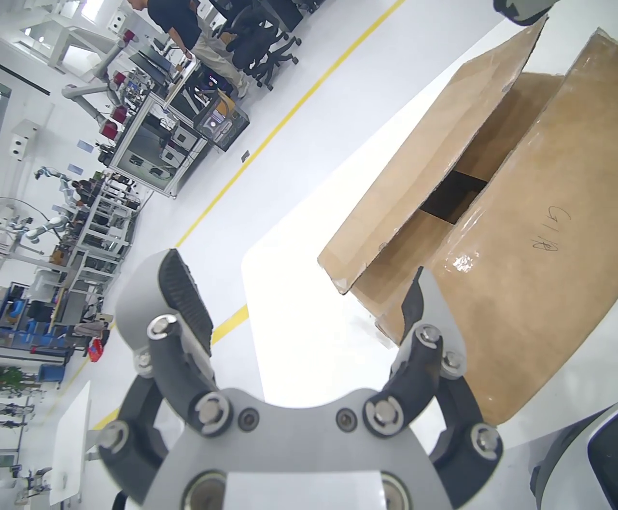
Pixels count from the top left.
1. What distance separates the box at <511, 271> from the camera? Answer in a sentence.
That's 0.18 m.
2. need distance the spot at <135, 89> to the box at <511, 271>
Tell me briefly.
About 3.85 m.
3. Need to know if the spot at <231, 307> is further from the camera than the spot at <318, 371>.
Yes
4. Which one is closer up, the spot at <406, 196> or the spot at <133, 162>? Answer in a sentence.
That's the spot at <406, 196>.
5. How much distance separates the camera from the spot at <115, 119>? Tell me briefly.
Around 3.05 m.
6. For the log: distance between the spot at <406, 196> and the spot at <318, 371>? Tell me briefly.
approx 0.37 m
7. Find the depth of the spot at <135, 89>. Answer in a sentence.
Its depth is about 2.62 m.
